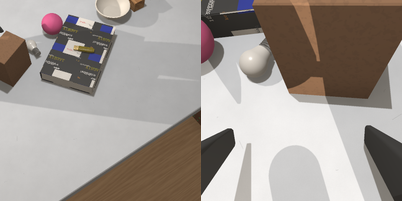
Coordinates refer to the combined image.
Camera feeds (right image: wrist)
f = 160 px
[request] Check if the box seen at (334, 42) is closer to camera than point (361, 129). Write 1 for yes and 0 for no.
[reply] 1
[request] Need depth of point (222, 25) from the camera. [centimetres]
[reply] 20.1cm
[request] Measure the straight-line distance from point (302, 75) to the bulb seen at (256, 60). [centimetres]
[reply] 5.5cm
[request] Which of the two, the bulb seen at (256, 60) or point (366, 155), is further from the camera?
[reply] the bulb seen at (256, 60)
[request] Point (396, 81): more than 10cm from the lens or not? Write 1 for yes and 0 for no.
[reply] 1
